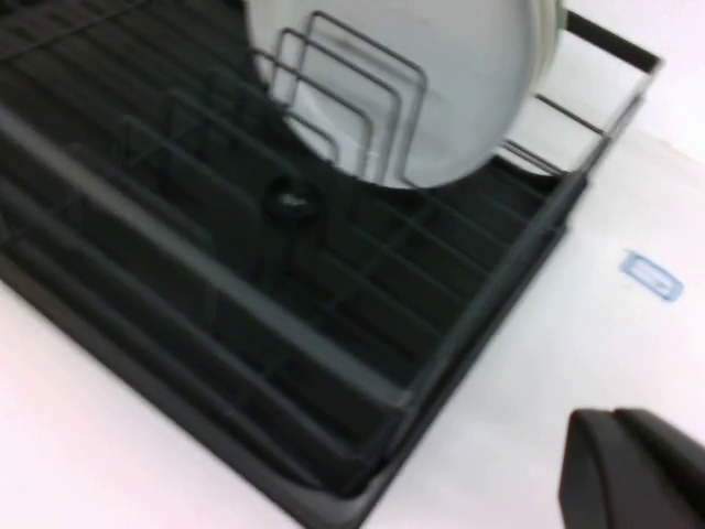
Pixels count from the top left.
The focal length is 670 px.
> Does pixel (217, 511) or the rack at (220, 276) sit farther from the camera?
Pixel (217, 511).
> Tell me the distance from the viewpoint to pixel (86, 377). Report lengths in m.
Approx. 0.324 meters.
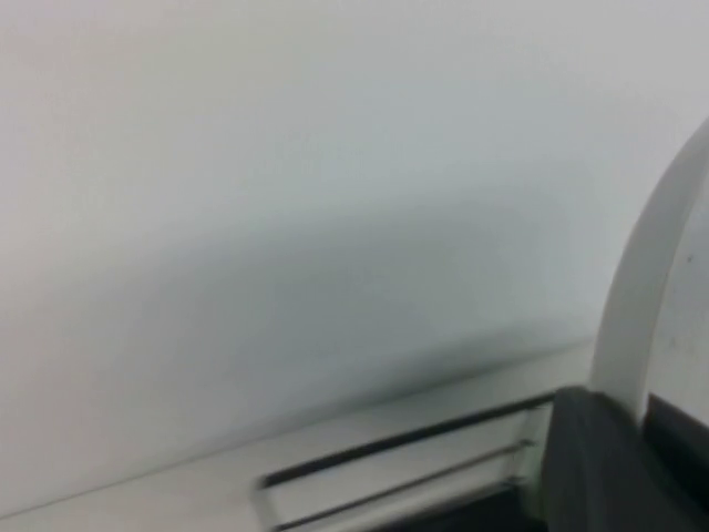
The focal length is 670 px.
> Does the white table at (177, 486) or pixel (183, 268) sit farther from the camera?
The white table at (177, 486).
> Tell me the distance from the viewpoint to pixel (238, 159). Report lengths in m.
Approx. 0.420 meters.
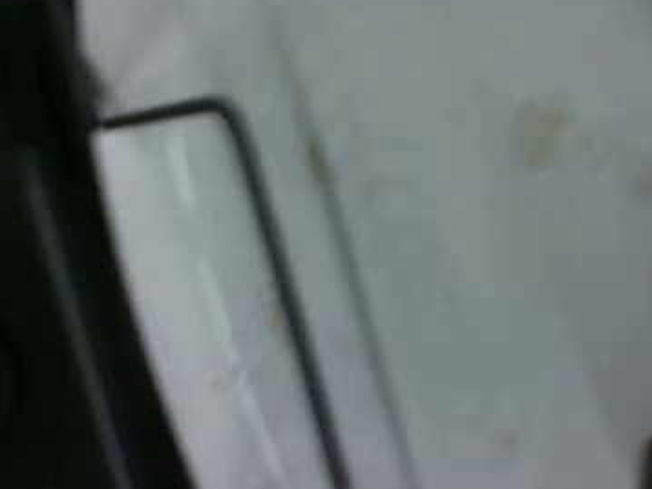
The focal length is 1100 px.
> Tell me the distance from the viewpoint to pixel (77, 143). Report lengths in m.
Approx. 0.246 meters.
